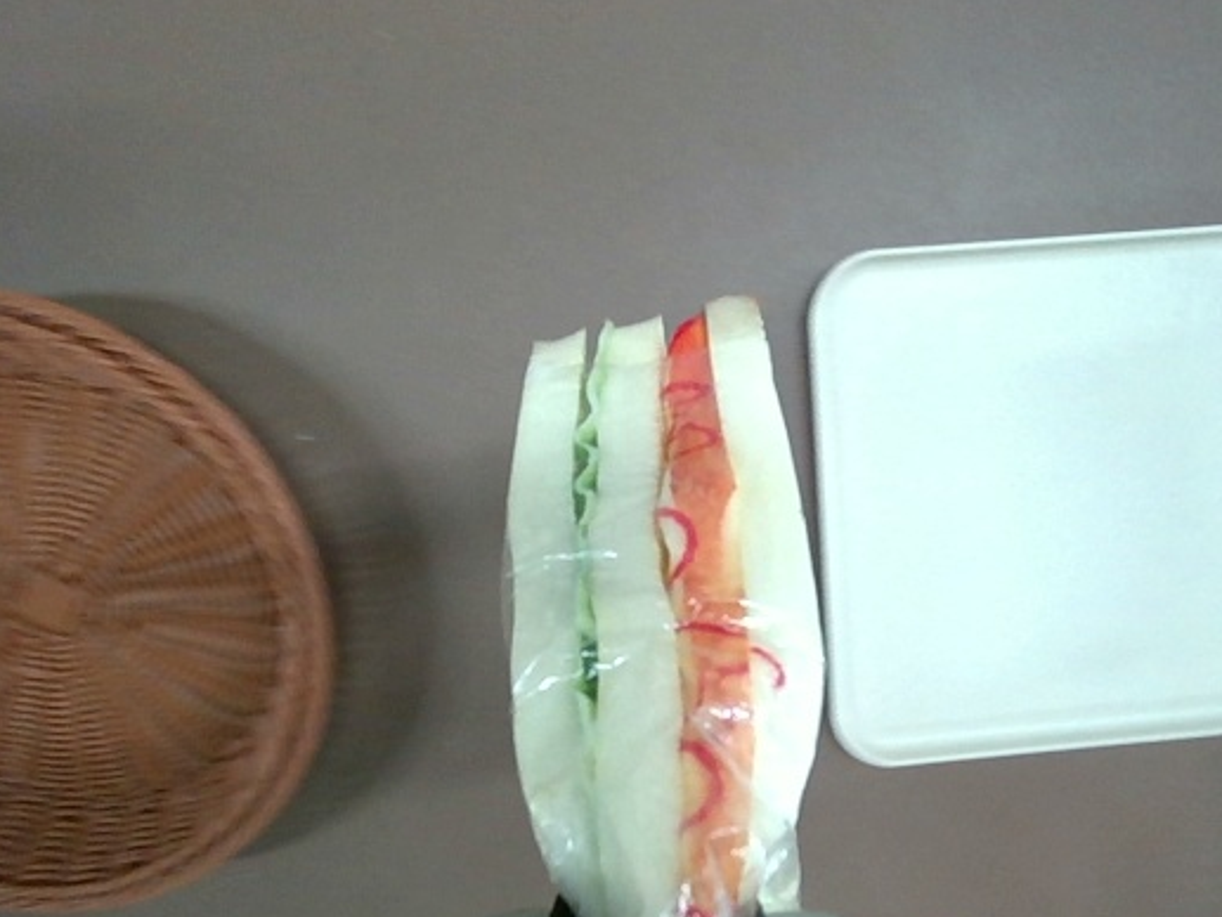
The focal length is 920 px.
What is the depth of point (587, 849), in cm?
13.2
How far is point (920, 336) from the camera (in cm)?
45.0
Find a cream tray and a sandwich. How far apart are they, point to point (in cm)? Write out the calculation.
Cream tray: at (1157, 483), depth ≈ 47.4 cm
Sandwich: at (665, 681), depth ≈ 13.8 cm
Gap across the image ≈ 23.7 cm
Depth gap = 47.4 - 13.8 = 33.6 cm
Distance = sqrt(gap across the image^2 + depth gap^2) = sqrt(23.7^2 + 33.6^2) = 41.1 cm
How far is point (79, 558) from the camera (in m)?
0.442
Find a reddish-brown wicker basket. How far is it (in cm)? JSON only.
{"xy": [117, 608], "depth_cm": 44.9}
